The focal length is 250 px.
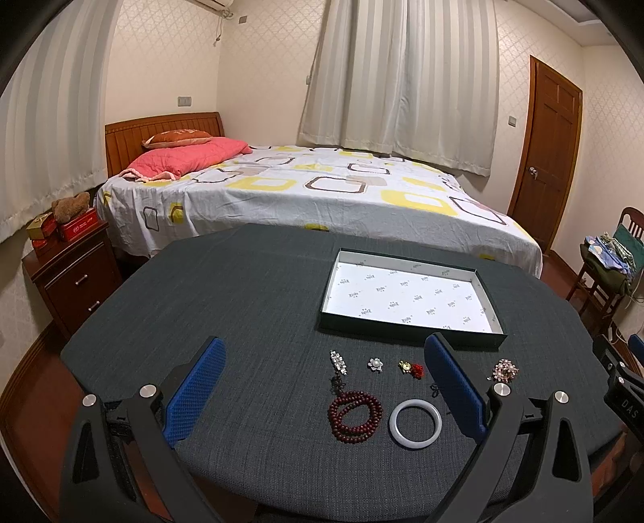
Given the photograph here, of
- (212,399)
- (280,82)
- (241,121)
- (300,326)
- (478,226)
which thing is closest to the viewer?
(212,399)

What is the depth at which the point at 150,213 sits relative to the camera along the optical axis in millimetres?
835

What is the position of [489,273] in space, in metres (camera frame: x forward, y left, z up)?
(0.578, -0.459, -0.012)

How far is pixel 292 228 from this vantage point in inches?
28.50

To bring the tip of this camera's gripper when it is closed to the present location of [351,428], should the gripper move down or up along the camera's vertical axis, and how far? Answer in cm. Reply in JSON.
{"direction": "down", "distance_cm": 14.8}

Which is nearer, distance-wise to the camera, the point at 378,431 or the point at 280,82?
the point at 378,431

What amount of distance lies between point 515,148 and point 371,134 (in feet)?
4.520

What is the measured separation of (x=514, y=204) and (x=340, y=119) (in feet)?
5.891

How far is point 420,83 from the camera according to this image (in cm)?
142.4

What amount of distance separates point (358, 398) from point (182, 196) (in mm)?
898

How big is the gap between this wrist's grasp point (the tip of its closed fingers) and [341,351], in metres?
0.235

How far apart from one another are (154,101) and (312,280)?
1.813 meters

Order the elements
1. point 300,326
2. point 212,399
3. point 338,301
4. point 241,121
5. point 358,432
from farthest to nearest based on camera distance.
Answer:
point 241,121 → point 338,301 → point 300,326 → point 212,399 → point 358,432

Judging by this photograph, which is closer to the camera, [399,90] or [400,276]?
[400,276]

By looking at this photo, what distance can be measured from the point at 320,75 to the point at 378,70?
18.29 inches

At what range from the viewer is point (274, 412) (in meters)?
0.257

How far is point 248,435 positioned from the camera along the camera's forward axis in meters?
0.227

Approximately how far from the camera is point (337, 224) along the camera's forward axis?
0.745 metres

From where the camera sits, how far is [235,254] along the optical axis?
563 millimetres

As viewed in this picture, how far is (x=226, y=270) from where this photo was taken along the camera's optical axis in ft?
1.648

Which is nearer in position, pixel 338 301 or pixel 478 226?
pixel 338 301

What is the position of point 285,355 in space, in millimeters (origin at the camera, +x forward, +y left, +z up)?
(334, 55, -123)

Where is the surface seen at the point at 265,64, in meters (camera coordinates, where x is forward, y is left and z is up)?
(1.576, 0.531, 1.819)

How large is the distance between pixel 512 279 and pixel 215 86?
8.620 ft

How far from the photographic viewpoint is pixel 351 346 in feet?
1.165

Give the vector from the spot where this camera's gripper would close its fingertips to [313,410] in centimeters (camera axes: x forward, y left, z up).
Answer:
(13.4, 1.3, -13.7)

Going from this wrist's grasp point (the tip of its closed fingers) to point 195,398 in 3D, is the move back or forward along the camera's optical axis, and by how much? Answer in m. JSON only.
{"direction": "back", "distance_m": 0.053}
